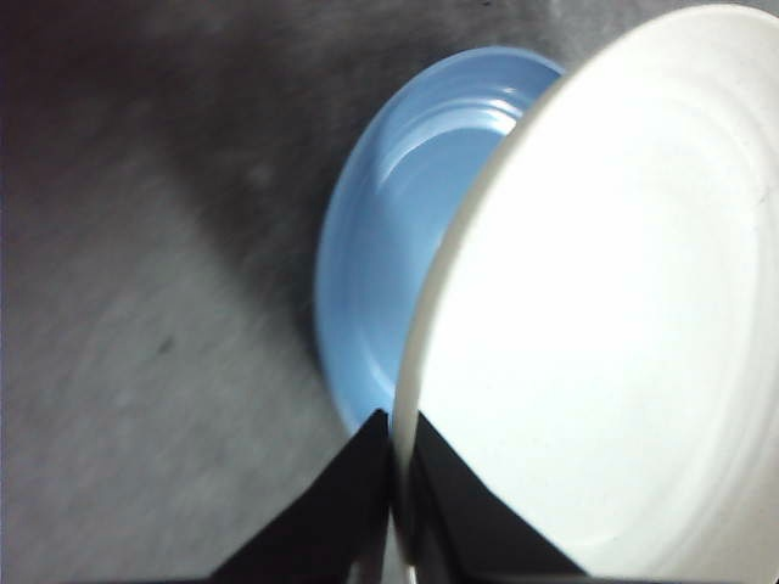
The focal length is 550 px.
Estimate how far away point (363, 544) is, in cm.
8.5
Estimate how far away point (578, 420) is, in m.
0.152
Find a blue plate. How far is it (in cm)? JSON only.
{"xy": [409, 170], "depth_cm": 23.8}
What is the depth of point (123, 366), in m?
0.191
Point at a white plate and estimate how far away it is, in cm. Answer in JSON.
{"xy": [590, 358], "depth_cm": 15.1}
